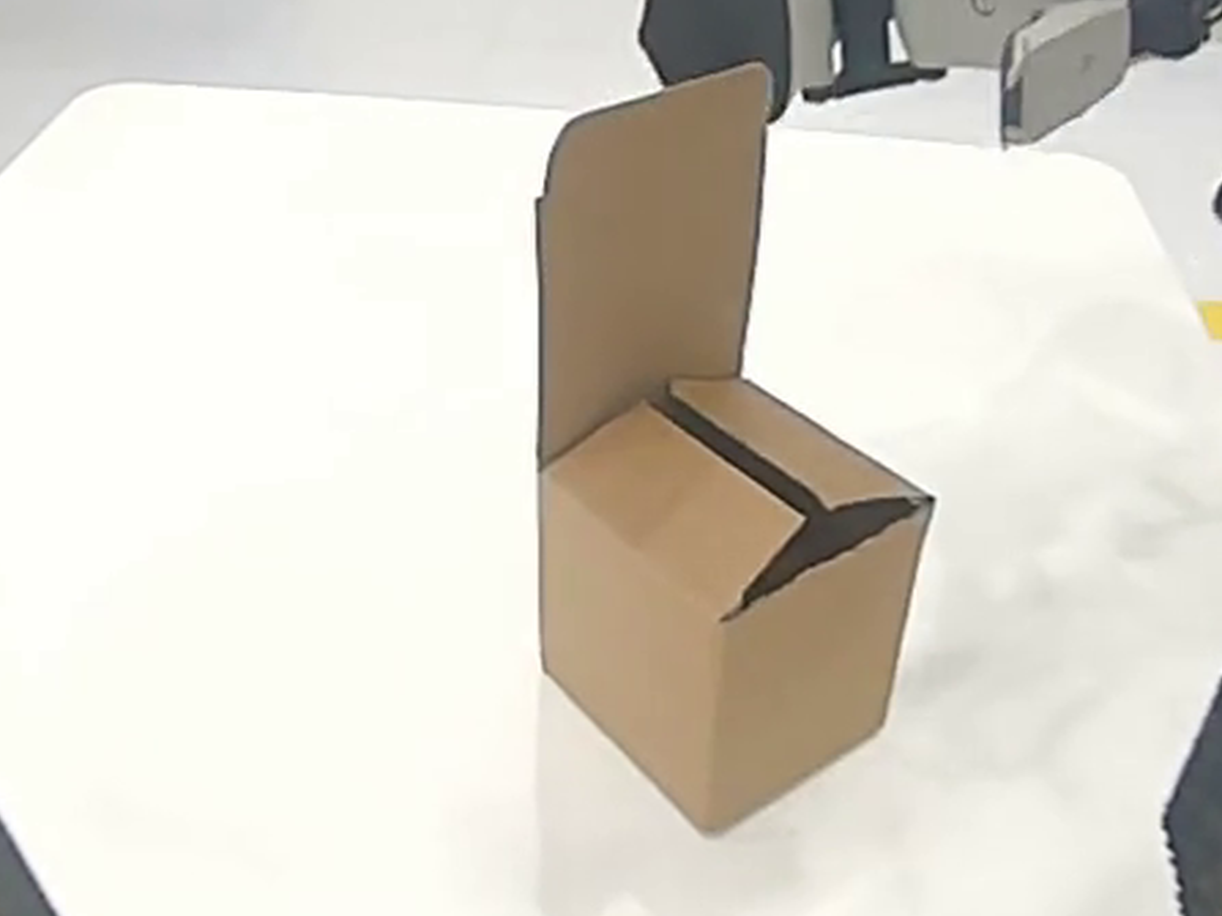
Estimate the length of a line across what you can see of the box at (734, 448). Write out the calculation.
True size ~ 20.0 cm
Edge pixels: (731, 72), (737, 818)
Size in the image = sqrt((737 - 731)**2 + (818 - 72)**2) = 746 px
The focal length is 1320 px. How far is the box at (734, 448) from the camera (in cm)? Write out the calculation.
Depth = focal length * true size / size in the image = 1320 * 20.0 / 746 = 35.4 cm
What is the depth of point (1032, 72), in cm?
32.1
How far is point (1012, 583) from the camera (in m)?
0.46
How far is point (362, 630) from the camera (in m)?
0.43
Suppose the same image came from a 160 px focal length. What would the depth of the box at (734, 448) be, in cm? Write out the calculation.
Depth = focal length * true size / size in the image = 160 * 20.0 / 746 = 4.3 cm
